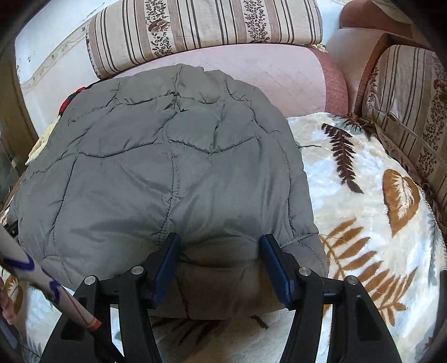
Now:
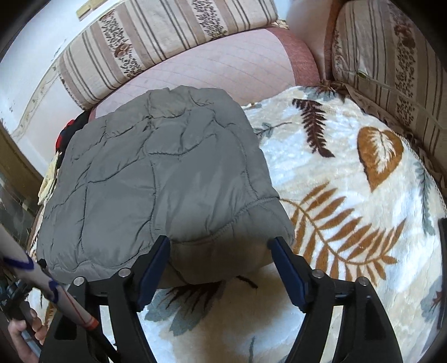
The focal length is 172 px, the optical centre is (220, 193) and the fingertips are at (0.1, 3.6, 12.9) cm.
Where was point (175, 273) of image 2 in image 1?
[181, 299]
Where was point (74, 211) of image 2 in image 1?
[53, 186]
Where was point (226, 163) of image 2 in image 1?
[267, 178]
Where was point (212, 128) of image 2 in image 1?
[253, 131]
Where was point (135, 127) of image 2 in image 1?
[155, 101]
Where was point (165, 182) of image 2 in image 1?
[188, 186]
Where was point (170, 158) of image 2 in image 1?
[197, 154]
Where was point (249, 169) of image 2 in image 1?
[292, 193]
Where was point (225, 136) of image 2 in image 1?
[269, 144]
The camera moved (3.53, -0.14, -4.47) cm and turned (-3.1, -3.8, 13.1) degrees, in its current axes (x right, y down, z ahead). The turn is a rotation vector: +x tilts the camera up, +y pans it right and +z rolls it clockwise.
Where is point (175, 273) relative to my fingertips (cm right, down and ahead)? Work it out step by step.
Match in image 1: (181, 299)
Lens distortion: too large to triangulate
Estimated depth ≈ 13.7 cm
Right of the camera ≈ -4.0 cm
Down from the camera ≈ 7.1 cm
Offset = (right, down, depth) − fingertips = (-4.0, 7.1, 13.7) − (0.1, 3.6, 12.9) = (-4.1, 3.5, 0.8) cm
Between the fingers? no
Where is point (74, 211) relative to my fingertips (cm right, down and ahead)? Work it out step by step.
Match in image 1: (53, 186)
Lens distortion: too large to triangulate
Estimated depth ≈ 15.5 cm
Right of the camera ≈ -18.2 cm
Down from the camera ≈ 2.3 cm
Offset = (right, down, depth) − fingertips = (-18.2, 2.3, 15.5) − (0.1, 3.6, 12.9) = (-18.3, -1.3, 2.6) cm
Between the fingers? no
